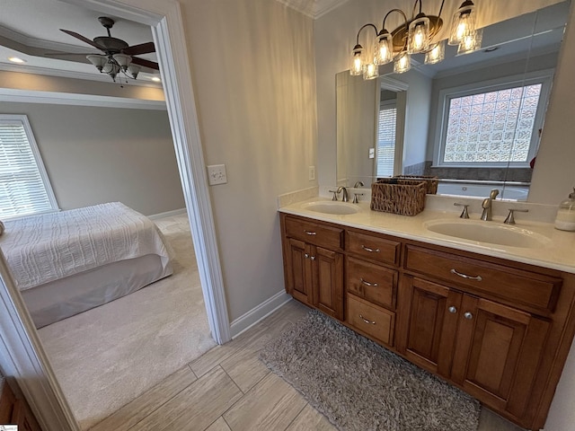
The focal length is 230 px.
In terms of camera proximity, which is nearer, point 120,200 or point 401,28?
point 401,28

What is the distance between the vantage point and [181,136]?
129 centimetres

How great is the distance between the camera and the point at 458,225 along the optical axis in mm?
1361

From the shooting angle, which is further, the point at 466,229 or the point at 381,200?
the point at 381,200

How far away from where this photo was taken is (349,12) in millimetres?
1679

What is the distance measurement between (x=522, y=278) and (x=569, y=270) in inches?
5.1

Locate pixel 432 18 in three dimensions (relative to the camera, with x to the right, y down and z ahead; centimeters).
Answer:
(84, -114, 134)

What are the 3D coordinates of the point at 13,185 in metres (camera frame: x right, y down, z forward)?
(-4.21, -0.46, 3.57)

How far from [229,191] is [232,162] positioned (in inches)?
7.5

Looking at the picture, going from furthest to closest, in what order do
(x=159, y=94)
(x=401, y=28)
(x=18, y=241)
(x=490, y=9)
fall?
1. (x=159, y=94)
2. (x=18, y=241)
3. (x=401, y=28)
4. (x=490, y=9)

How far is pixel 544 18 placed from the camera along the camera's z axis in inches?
43.8

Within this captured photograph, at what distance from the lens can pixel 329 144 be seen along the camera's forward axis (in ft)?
6.78

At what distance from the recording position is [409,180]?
1.63 m

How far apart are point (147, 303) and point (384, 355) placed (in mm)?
2102

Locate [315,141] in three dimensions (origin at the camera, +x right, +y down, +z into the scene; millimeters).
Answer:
(258, -677, 2121)

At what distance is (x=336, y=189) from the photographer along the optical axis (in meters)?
2.10

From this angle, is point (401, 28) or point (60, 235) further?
point (60, 235)

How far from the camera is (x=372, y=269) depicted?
1398mm

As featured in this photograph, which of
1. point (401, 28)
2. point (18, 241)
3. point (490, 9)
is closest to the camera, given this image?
point (490, 9)

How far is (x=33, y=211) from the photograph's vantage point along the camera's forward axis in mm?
3732

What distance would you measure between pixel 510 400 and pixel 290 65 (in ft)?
7.62

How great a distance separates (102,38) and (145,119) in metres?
2.90

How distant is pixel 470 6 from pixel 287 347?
7.30 feet
